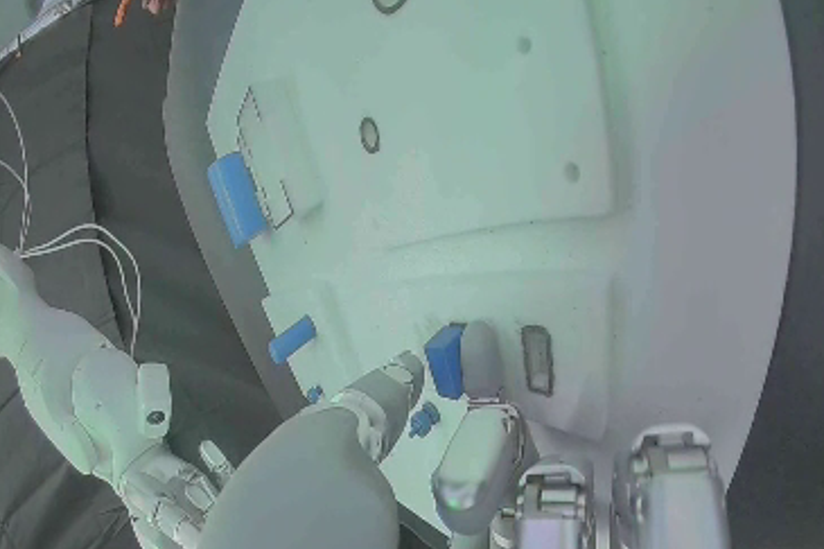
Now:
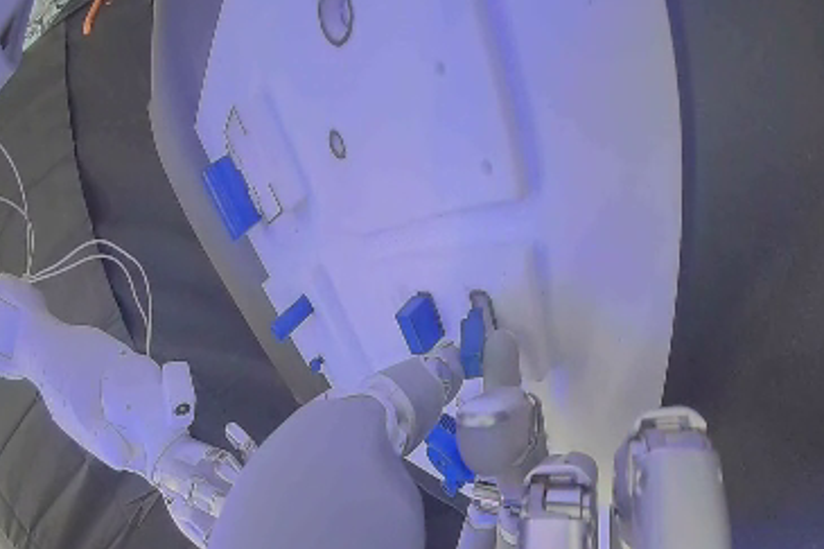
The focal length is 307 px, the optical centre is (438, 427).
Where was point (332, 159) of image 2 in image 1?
[362, 154]
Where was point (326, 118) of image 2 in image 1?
[360, 104]
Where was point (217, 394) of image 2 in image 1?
[205, 412]
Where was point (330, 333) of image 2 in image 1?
[333, 361]
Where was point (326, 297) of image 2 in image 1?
[332, 320]
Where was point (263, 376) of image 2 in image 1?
[254, 400]
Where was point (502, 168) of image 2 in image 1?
[592, 175]
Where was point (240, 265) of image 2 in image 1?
[239, 279]
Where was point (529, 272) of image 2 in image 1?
[606, 308]
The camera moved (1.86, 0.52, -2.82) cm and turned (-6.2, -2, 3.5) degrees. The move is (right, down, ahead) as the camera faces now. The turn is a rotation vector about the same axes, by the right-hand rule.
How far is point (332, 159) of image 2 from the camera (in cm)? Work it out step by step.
Same point in image 1: (362, 154)
Lens distortion: too large to triangulate
Estimated depth ≈ 13.0 cm
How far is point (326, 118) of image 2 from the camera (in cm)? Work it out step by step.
Same point in image 1: (360, 104)
Lens distortion: too large to triangulate
Estimated depth ≈ 11.5 cm
